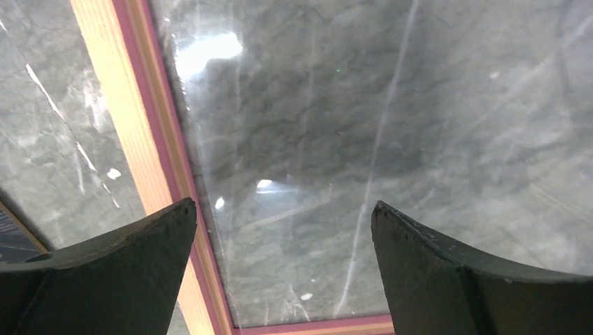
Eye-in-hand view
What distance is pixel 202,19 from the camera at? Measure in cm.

13.1 centimetres

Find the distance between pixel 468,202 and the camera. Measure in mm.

178 millimetres

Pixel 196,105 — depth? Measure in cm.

14.7 centimetres

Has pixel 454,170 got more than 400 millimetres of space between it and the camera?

No

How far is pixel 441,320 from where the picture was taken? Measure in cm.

7.8 centimetres

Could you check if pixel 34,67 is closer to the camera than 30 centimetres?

Yes

